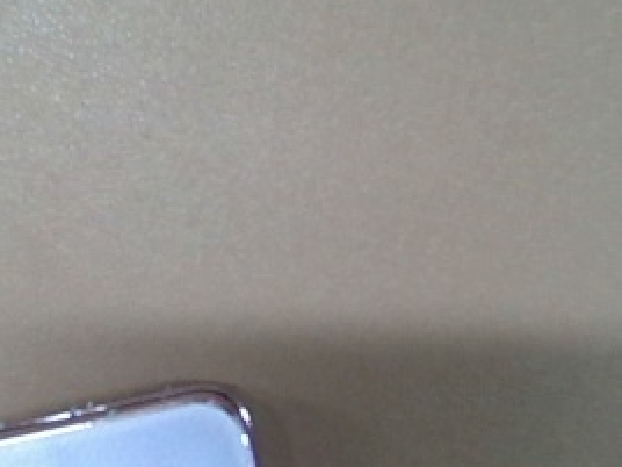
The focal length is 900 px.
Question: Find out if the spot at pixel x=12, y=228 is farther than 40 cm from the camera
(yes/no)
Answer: No.

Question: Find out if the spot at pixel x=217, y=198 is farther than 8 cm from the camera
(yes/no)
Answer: Yes.

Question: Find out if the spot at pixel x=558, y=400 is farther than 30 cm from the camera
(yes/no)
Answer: No.

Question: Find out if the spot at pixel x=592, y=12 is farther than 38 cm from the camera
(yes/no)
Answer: No.

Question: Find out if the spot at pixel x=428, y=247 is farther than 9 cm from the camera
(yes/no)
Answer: Yes.

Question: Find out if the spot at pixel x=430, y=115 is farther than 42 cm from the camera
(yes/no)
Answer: No.

